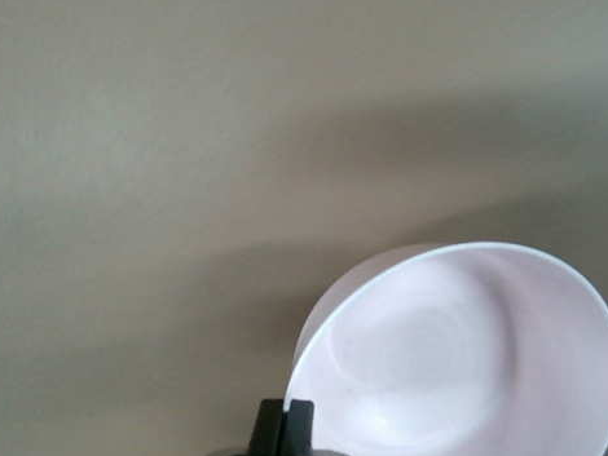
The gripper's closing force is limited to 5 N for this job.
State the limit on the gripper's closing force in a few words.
5 N
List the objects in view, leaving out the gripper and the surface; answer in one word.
Bowl
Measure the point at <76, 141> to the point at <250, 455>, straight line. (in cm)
around 18 centimetres
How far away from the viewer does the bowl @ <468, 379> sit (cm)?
around 22 centimetres
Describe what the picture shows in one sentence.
A pale, pinkish-white bowl is tilted at the tip of a dark gripper above a plain tan surface with soft shadows.
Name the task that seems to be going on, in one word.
Grasping
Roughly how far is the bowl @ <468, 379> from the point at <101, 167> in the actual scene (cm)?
around 19 centimetres
